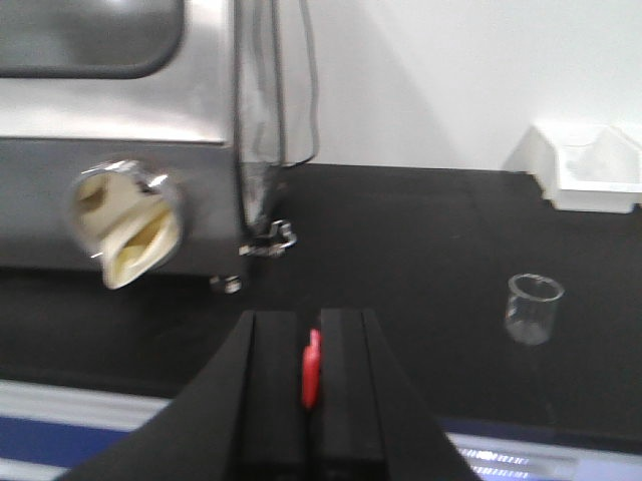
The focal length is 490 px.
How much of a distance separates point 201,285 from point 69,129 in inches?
10.85

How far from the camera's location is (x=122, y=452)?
0.224ft

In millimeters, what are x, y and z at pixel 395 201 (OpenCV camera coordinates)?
(168, -32, 979)

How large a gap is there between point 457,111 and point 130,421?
0.863 m

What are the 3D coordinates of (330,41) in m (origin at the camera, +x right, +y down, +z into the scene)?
(0.041, -0.376, 1.056)

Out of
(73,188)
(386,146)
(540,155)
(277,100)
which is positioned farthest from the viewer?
(386,146)

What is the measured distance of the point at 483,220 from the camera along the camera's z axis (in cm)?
90.0

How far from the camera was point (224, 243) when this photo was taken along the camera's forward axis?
665 mm

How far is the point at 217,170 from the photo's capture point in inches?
24.20

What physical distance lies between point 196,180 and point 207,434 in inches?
22.42

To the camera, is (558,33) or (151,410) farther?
(558,33)

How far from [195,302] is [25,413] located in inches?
10.00

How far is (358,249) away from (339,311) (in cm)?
70.7

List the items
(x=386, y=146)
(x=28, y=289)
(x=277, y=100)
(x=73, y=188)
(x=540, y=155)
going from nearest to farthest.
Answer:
(x=73, y=188)
(x=28, y=289)
(x=277, y=100)
(x=540, y=155)
(x=386, y=146)

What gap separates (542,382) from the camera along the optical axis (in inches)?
21.69

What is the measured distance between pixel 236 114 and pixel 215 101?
0.043 meters

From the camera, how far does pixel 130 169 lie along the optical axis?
1.980 feet

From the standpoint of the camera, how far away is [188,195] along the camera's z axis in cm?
63.2

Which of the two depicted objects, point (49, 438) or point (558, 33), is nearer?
point (49, 438)

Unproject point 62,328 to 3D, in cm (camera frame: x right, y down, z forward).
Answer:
(-32.2, 14.3, 64.6)

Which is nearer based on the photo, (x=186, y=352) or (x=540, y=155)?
(x=186, y=352)

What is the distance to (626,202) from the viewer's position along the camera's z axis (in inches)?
35.72

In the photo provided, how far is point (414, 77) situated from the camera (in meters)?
1.063
